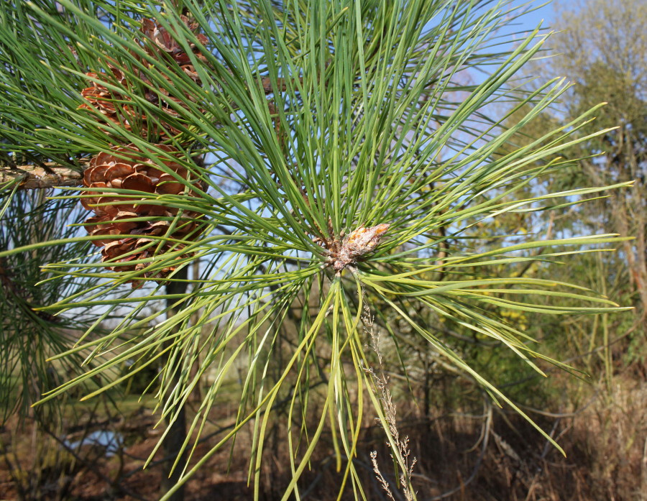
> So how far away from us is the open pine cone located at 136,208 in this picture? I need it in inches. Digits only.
13.9
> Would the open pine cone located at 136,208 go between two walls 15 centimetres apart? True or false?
True.
